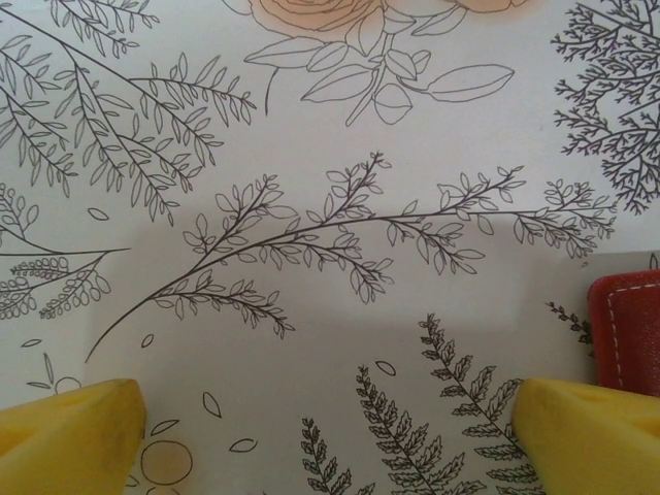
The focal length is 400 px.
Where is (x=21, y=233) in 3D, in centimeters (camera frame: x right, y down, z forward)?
(-7.9, -0.4, 10.1)

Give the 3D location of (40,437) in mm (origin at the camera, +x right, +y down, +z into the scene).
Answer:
(-44, 28, 59)

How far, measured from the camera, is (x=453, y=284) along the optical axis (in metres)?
0.09

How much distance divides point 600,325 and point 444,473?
0.05m

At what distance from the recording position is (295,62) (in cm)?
9.8

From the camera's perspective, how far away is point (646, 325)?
0.273 feet

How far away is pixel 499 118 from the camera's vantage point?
3.72 inches

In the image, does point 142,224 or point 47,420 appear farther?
point 142,224

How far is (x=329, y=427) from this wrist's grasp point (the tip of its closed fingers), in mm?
9

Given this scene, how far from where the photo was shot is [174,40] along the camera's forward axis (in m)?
0.10

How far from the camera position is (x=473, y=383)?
93 millimetres

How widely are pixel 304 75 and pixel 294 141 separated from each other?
0.054 feet

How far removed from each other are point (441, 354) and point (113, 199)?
8.8 centimetres

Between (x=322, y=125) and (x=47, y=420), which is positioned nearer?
(x=47, y=420)

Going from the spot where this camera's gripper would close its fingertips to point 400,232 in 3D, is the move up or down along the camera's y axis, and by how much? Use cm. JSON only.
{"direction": "up", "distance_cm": 3.8}

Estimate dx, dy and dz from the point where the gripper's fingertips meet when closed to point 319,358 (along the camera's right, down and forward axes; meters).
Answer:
(-0.005, -0.008, 0.002)

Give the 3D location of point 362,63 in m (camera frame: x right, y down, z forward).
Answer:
(0.007, -0.045, 0.097)

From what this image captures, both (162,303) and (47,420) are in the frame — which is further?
(162,303)

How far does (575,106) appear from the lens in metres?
0.09

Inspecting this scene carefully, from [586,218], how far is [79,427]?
0.11 m

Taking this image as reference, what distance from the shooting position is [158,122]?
3.92 inches

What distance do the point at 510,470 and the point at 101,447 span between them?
87mm

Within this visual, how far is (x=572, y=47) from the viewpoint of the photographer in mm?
94

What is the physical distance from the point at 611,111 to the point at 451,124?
37 millimetres

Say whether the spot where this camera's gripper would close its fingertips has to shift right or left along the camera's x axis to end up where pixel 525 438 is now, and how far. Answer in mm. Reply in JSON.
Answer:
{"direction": "right", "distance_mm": 44}
